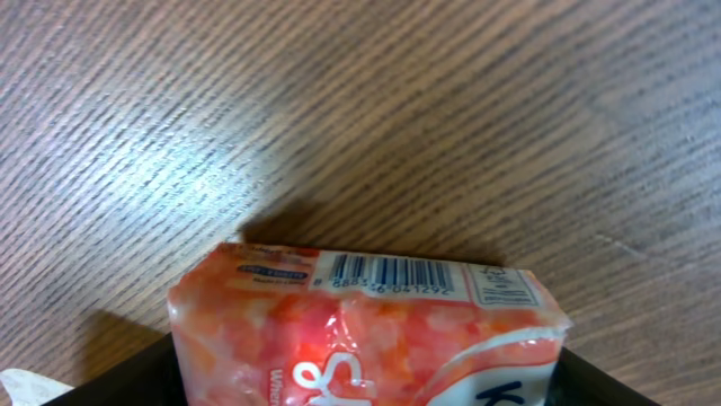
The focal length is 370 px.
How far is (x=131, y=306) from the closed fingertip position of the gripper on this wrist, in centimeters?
6.9

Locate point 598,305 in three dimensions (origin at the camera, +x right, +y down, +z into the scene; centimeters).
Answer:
(5.9, 2.5, 8.9)

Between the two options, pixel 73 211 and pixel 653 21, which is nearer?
pixel 653 21

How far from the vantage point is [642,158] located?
0.243 ft

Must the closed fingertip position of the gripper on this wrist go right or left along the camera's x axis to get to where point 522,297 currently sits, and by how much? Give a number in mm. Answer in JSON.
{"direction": "right", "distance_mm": 34}

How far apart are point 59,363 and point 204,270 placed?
3.69 inches

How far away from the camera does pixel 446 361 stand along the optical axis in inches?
2.58

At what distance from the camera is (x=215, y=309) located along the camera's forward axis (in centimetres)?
6.7

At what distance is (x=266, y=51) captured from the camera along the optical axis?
7.5 cm

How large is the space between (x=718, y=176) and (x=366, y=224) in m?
0.07

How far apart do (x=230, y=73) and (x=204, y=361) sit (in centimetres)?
5.8

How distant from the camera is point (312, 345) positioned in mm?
66

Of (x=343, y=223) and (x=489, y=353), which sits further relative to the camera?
(x=343, y=223)

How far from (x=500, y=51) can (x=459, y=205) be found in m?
0.03

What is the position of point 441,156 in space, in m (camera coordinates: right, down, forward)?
(0.018, -0.010, 0.079)

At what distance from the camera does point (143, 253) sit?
0.10 m

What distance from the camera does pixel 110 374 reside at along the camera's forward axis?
6.3 cm

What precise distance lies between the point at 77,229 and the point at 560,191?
12.3 cm

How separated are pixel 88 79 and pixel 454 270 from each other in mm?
94

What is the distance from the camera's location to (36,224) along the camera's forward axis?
10.0 cm

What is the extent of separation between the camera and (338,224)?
8.9 centimetres

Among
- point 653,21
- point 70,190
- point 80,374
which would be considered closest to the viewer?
point 653,21

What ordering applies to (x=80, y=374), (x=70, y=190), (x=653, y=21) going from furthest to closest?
1. (x=80, y=374)
2. (x=70, y=190)
3. (x=653, y=21)

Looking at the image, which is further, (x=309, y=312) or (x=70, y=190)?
(x=70, y=190)

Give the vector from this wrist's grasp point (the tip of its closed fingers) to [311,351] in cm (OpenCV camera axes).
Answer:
(-0.8, -0.8, -2.9)

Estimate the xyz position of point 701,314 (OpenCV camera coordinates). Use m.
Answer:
(0.082, 0.027, 0.086)

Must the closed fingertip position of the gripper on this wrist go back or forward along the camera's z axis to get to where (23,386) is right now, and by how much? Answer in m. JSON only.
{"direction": "forward", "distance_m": 0.034}
